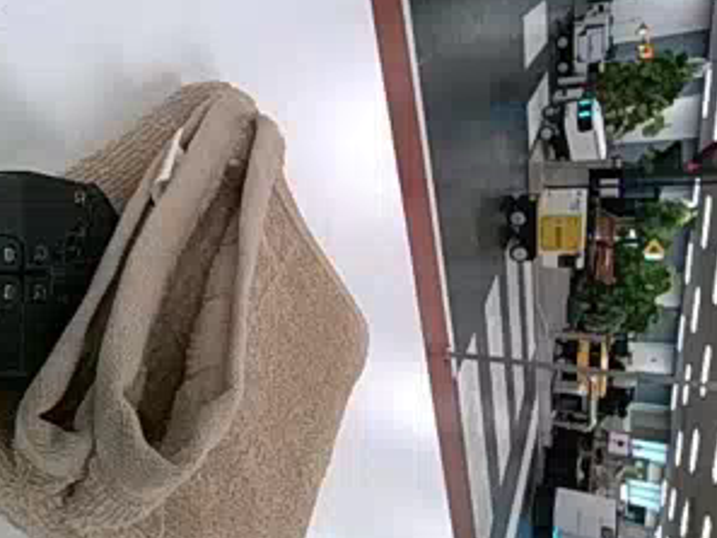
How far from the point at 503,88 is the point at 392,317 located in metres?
5.091

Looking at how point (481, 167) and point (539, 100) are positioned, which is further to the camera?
point (539, 100)

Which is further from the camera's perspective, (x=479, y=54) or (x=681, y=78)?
(x=681, y=78)

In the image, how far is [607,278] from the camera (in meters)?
10.397

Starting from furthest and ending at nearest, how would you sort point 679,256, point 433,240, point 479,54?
point 679,256 → point 479,54 → point 433,240

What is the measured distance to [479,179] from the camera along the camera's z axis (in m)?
4.352

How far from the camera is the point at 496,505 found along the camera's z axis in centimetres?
529.1

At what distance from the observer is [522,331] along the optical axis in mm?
6164

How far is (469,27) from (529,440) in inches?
201.58

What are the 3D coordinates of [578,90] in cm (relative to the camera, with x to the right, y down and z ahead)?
(332.9, -273.4, 833.3)

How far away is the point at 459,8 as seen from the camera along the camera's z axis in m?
3.751

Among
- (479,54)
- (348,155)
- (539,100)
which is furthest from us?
(539,100)

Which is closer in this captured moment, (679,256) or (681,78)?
(681,78)

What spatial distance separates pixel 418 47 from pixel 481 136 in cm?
150.2

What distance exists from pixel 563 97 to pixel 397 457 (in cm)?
871.7

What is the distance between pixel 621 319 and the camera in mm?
9767

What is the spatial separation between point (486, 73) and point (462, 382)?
2.525 m

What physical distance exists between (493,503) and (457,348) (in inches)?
87.27

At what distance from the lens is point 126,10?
8.98 inches

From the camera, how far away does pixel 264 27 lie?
0.966ft

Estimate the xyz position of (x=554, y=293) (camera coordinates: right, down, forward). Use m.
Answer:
(2.902, 0.363, 8.142)

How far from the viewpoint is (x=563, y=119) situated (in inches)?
273.26

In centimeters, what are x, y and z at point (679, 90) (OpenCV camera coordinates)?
(476.3, -267.1, 827.0)
